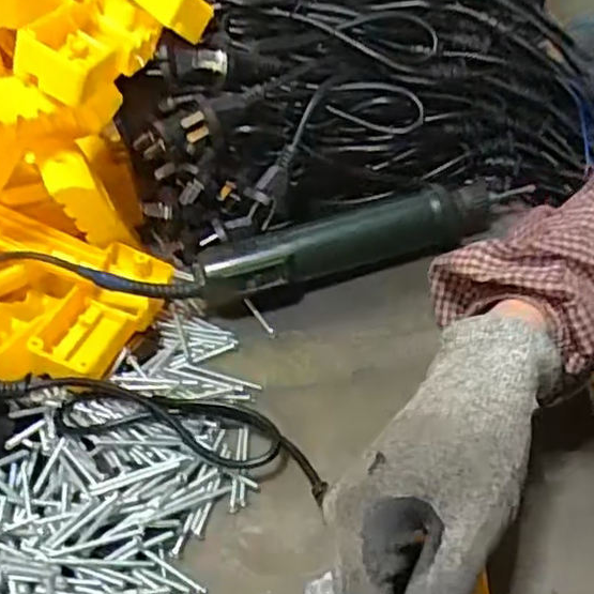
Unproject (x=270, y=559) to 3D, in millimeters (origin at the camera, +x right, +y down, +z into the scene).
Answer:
(-15, 144, 364)

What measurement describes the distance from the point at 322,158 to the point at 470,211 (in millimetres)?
116

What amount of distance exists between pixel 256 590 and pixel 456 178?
0.346 meters

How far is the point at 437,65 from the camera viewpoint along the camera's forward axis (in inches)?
21.41

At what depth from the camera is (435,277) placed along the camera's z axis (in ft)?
1.167

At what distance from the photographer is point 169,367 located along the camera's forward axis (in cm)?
46.9

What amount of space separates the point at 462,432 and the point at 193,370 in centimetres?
24.7

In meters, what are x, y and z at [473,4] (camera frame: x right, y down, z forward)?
(0.134, -0.214, 0.562)

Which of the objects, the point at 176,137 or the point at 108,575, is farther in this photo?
the point at 176,137

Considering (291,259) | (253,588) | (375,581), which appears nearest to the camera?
(375,581)

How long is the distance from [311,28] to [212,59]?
0.280 ft

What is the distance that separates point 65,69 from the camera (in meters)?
0.447

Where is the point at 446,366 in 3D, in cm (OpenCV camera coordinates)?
(6.4, 3.1, 29.4)

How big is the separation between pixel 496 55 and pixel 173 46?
238 millimetres

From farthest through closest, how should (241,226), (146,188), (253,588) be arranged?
1. (146,188)
2. (241,226)
3. (253,588)

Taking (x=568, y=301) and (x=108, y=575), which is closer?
(x=568, y=301)

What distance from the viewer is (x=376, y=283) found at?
51.3 cm

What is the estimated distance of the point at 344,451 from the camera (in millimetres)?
412

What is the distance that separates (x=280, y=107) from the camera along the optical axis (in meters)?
0.528

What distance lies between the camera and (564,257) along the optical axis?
307 millimetres

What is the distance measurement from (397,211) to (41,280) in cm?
26.3

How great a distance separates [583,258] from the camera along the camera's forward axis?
1.001 feet
